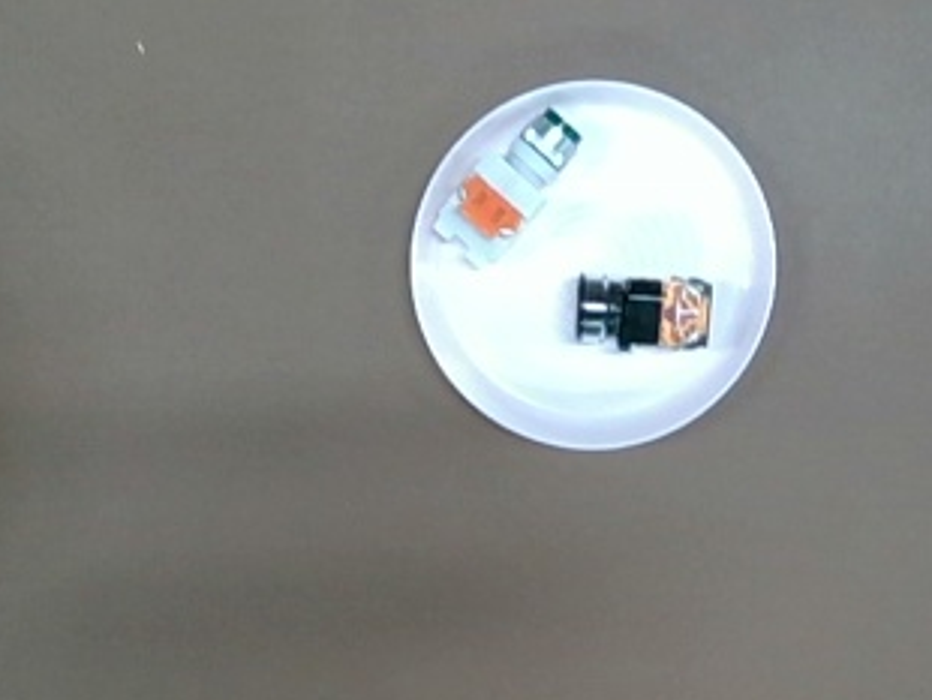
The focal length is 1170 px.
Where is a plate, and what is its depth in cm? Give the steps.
Position in the image: (656, 196)
Edge pixels: (593, 82), (593, 449)
Size in pixels = 449 - 82 = 367 px
Actual size: about 18.5 cm
Distance = focal length * actual size / size in pixels = 1170 * 18.5 / 367 = 59.0 cm
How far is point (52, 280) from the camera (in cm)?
61.2
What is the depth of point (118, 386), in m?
0.619
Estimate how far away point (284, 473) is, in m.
0.624
